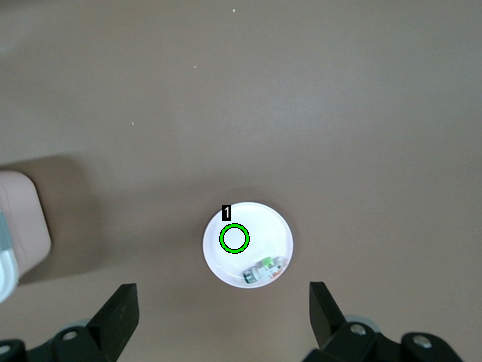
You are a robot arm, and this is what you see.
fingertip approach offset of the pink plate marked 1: 435 mm.
